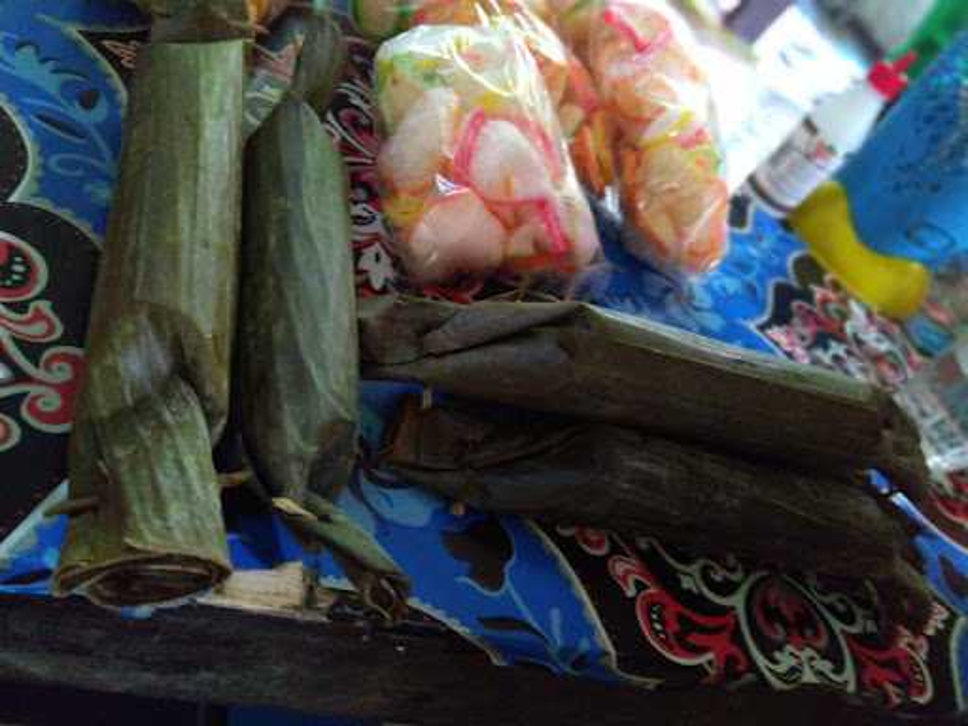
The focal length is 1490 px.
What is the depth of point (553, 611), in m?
0.611
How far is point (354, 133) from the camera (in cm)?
75.2
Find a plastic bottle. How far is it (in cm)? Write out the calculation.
Location: (827, 138)
Endpoints: (762, 203), (912, 53)
Span in the image = sqrt((912 - 762)**2 + (203 - 53)**2) = 212 px
Real span ~ 13.3 cm
Depth = focal length * real span / span in the image = 1490 * 13.3 / 212 = 93.5 cm
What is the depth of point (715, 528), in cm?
64.1
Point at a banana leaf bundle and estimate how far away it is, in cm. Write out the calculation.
Location: (305, 322)
Endpoints: (311, 21), (379, 611)
Span in the image = sqrt((379 - 311)**2 + (611 - 21)**2) = 594 px
Real span ~ 23.6 cm
Depth = focal length * real span / span in the image = 1490 * 23.6 / 594 = 59.2 cm
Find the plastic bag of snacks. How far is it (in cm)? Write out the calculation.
Location: (475, 159)
Endpoints: (422, 25), (522, 273)
Span in the image = sqrt((522 - 422)**2 + (273 - 25)**2) = 267 px
Real span ~ 12.5 cm
Depth = focal length * real span / span in the image = 1490 * 12.5 / 267 = 69.8 cm
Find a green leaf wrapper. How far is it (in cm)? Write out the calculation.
Location: (159, 341)
Endpoints: (133, 602), (193, 46)
Span in the image = sqrt((193 - 133)**2 + (602 - 46)**2) = 559 px
Real span ~ 20.7 cm
Depth = focal length * real span / span in the image = 1490 * 20.7 / 559 = 55.2 cm
